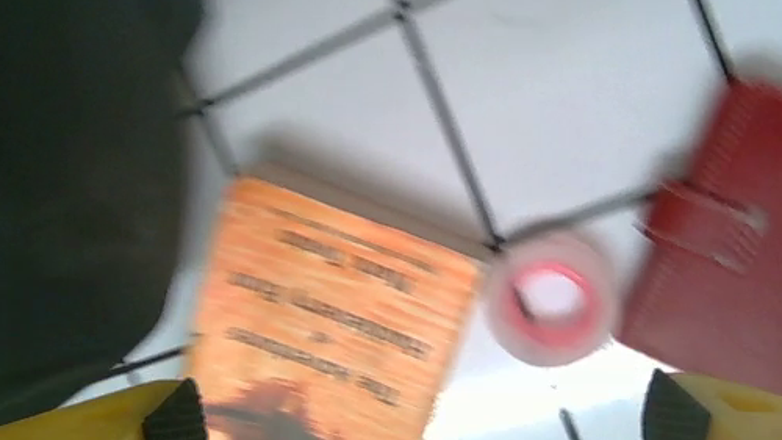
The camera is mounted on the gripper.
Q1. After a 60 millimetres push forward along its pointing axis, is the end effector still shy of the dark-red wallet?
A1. Yes.

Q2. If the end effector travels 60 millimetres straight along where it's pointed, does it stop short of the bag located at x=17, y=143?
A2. Yes.

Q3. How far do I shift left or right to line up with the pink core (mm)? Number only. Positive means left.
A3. -53

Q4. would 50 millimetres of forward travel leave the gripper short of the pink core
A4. Yes.

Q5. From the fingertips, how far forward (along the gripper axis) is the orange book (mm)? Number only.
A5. 126

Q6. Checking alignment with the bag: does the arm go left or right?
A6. left

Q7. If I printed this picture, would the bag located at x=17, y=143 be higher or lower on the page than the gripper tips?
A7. Higher.

